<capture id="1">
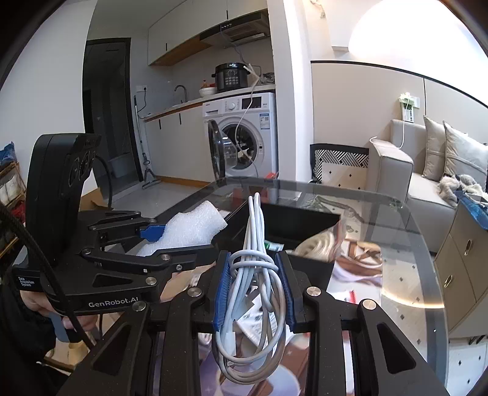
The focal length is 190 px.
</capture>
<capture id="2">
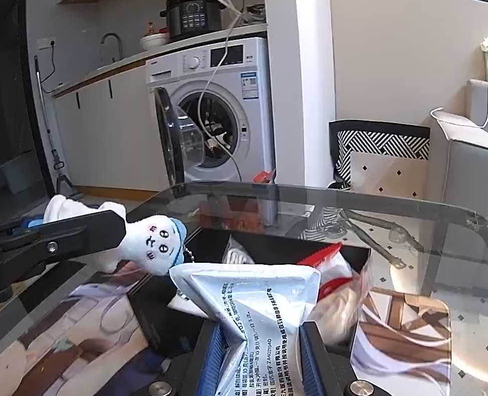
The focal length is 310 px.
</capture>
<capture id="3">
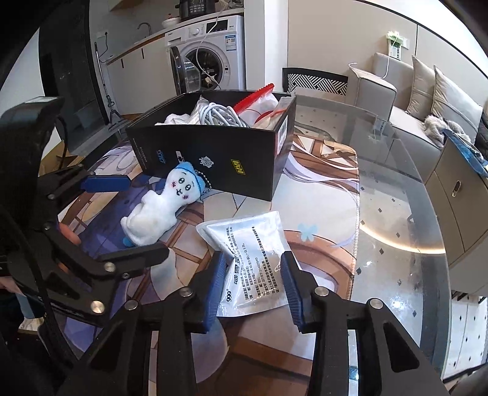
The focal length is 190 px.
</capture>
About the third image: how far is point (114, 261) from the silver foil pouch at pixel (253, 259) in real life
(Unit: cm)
10 cm

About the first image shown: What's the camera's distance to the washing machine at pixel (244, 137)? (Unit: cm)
127 cm

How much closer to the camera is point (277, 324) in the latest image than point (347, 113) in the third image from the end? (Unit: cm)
117 cm

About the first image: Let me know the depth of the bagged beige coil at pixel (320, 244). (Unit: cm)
24 cm

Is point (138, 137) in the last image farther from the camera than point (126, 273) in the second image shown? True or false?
false

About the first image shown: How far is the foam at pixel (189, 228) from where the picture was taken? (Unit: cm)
15 cm

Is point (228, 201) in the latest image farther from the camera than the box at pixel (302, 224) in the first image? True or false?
false

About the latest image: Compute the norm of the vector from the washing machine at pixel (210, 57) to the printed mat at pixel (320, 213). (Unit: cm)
127 cm

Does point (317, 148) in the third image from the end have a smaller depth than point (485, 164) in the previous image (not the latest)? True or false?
false

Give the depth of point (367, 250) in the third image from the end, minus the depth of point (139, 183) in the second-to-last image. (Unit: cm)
-157 cm

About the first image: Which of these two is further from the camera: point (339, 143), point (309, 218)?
point (339, 143)

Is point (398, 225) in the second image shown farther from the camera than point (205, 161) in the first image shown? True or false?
false

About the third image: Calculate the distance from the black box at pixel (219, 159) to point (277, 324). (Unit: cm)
14 cm

